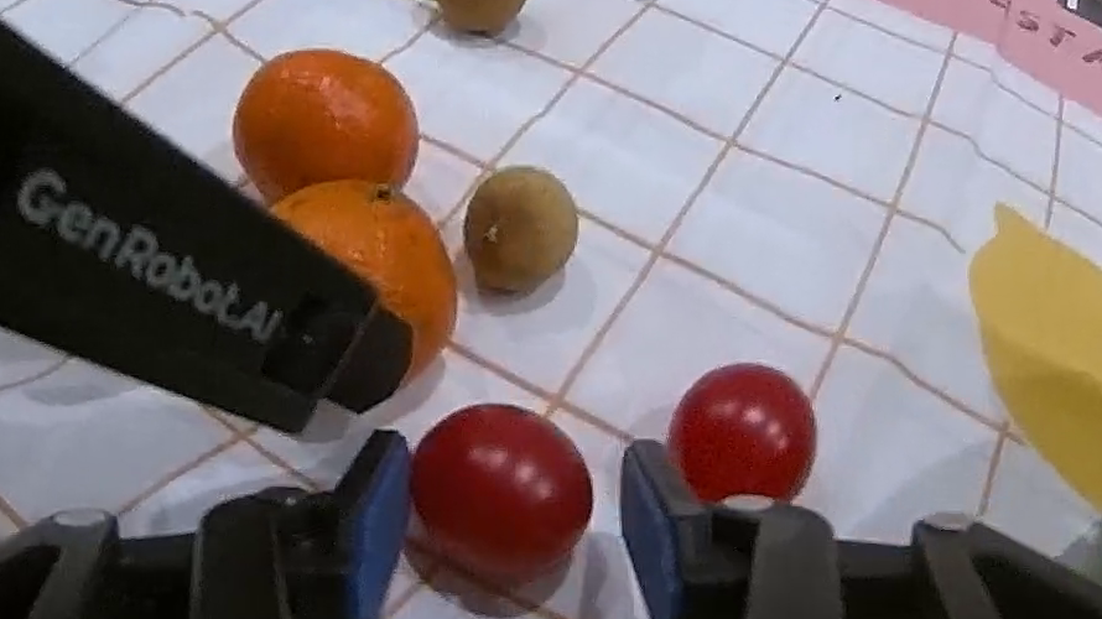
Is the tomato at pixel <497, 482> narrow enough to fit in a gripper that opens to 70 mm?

yes

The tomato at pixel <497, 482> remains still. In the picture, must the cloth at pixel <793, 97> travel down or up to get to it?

down

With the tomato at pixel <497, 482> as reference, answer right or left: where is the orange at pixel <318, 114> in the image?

left

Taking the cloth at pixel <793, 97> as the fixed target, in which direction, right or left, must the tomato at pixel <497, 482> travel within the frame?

right

